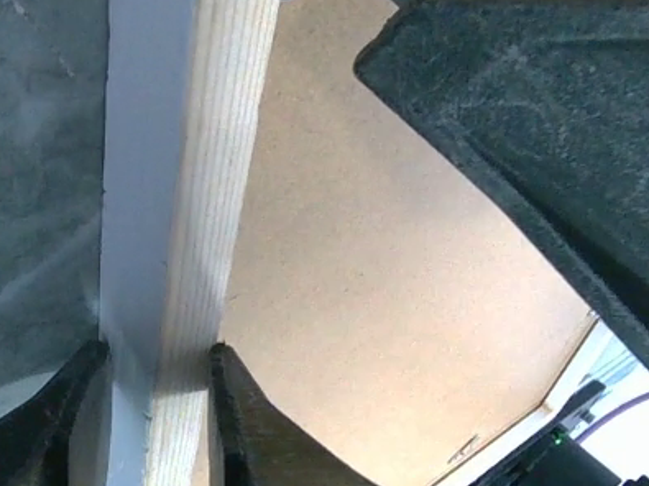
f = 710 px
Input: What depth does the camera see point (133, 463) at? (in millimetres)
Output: 155
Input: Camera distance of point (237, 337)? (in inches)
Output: 6.7
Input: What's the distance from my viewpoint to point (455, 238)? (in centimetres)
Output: 22.7
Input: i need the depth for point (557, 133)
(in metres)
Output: 0.094
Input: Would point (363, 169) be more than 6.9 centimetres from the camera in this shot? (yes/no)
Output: Yes
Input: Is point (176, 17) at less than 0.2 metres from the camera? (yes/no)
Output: Yes
